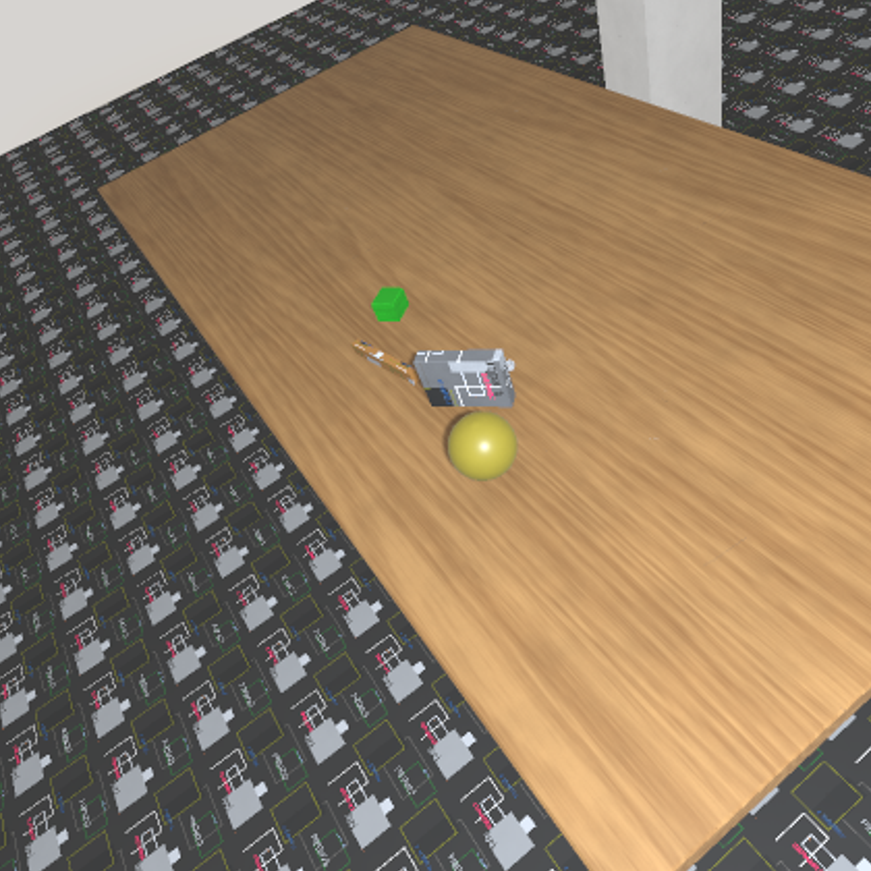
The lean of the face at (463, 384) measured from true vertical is 0°.
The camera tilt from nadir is 45°.
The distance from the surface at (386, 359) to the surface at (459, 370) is 11.6 cm.
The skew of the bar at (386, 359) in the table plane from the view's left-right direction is 45°.
